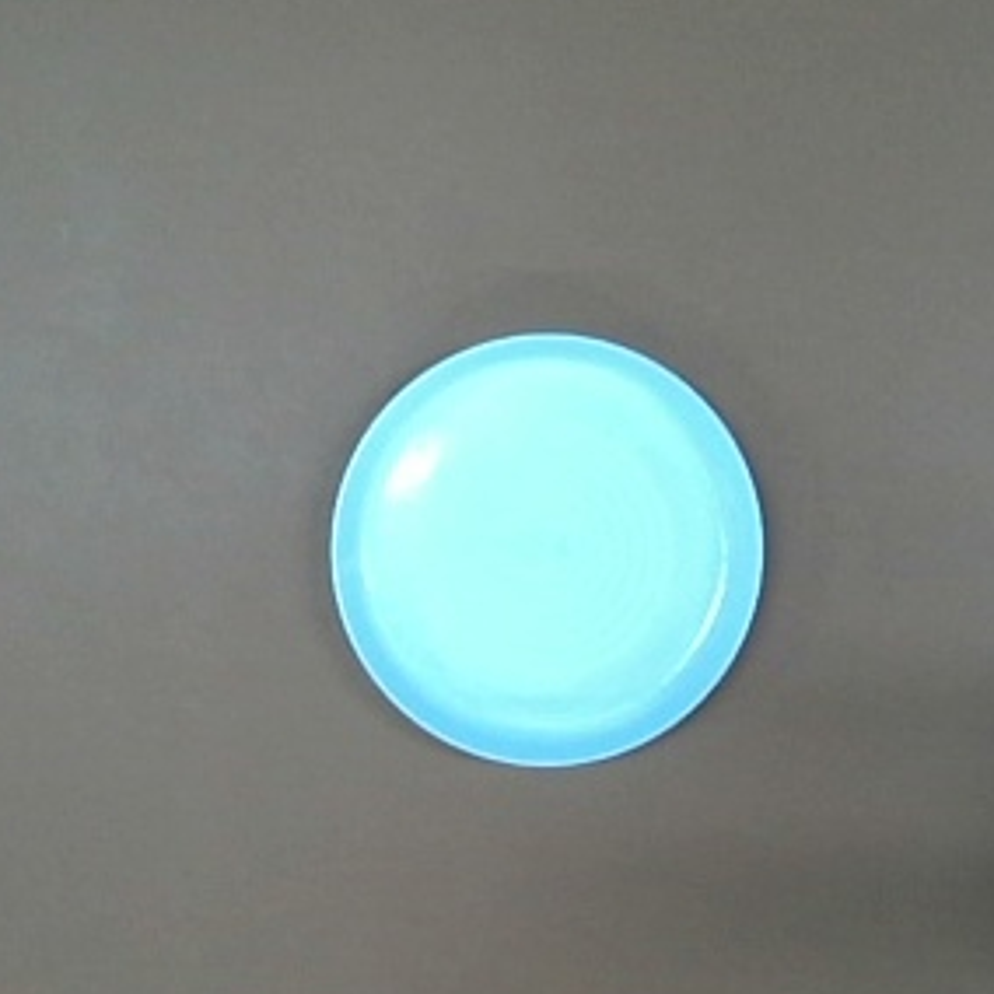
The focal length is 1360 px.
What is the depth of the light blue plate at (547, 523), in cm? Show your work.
Real size ≈ 18.5 cm
Opposite edges: (547, 337), (547, 764)
Apparent size = 764 − 337 = 427 px
Distance from the camera = focal length × real size ÷ apparent size = 1360 × 18.5 ÷ 427 = 58.9 cm
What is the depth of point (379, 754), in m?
0.612
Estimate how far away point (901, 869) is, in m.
0.616
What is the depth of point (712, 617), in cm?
59.4
